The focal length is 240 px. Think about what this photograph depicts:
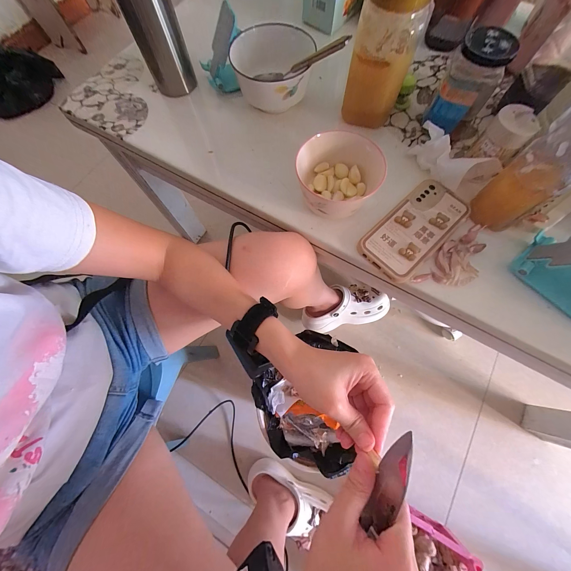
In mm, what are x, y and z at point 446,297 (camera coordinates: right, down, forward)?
(206, 16, 310)

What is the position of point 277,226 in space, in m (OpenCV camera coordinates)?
(-0.012, -0.091, 0.371)

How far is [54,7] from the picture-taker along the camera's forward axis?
3.631 ft

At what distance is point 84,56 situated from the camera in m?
1.264

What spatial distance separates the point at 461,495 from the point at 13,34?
8.204 feet

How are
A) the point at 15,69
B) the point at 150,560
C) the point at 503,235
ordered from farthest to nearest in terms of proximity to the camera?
the point at 15,69
the point at 503,235
the point at 150,560

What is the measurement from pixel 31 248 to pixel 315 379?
0.250 meters

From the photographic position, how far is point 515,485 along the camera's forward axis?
2.091 ft

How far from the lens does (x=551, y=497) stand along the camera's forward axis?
63.2 cm

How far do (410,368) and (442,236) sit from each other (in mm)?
534

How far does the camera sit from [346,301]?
0.674 meters

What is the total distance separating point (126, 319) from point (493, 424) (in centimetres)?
94.4

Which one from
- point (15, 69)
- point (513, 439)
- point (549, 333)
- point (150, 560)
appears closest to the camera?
point (150, 560)

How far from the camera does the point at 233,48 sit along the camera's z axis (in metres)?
0.400

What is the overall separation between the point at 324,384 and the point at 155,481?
29.4 cm

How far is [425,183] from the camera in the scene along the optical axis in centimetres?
35.3

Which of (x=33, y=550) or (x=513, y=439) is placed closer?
(x=33, y=550)

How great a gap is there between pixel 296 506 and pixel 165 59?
0.899 m

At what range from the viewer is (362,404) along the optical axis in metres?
0.249

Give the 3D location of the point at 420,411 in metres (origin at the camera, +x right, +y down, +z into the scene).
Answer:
(0.387, 0.360, 0.695)

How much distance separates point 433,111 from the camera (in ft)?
1.196

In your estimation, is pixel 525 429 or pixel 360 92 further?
pixel 525 429

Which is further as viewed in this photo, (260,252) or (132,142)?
(132,142)
